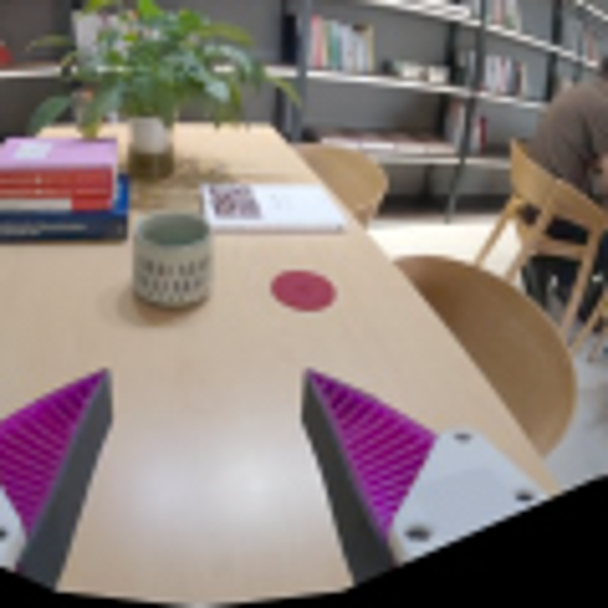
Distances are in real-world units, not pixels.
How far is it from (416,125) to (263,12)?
117.7cm

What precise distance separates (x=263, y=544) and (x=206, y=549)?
0.043m

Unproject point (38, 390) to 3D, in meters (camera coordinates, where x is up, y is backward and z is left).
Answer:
(-0.100, -0.387, 0.256)

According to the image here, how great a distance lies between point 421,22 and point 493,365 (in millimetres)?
2247

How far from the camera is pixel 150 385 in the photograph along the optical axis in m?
0.431

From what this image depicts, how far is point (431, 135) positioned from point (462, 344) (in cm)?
219.0

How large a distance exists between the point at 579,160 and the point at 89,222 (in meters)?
1.654

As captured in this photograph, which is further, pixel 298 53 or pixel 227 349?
pixel 298 53

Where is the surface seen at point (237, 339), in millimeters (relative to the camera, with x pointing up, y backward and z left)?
(-42, -511, 74)

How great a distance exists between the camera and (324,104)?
2.312 meters

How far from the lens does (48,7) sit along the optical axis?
1526 mm

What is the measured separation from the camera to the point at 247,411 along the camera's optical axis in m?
0.432

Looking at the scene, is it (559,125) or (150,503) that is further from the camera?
(559,125)

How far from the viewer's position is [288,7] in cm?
191.4

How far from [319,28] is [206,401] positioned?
2026 mm

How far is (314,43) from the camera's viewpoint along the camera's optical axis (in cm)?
191.7

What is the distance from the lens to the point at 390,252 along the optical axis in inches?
89.53

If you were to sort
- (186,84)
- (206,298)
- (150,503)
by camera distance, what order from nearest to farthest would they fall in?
1. (150,503)
2. (206,298)
3. (186,84)

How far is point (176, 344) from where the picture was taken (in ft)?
1.593

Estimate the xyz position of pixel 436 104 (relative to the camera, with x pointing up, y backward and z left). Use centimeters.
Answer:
(117.7, -252.7, -88.9)

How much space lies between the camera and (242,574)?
294 millimetres

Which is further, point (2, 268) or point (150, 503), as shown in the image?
point (2, 268)

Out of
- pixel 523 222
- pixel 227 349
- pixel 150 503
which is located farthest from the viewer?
pixel 523 222
